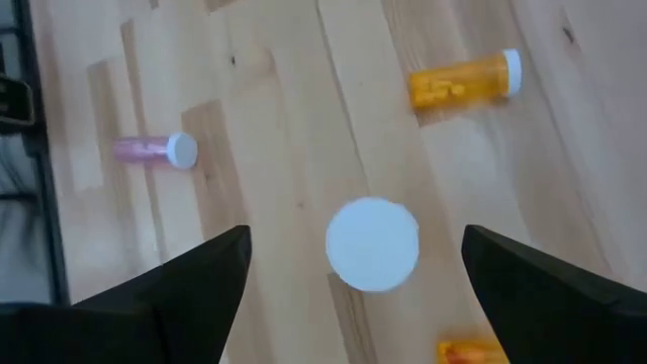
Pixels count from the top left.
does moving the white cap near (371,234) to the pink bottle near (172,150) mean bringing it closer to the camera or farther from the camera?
farther
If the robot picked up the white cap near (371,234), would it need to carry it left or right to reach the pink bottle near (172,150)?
left
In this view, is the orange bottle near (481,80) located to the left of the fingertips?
No.
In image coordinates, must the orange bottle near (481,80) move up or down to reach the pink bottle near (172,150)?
down
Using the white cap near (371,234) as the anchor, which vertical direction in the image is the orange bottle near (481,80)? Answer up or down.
up
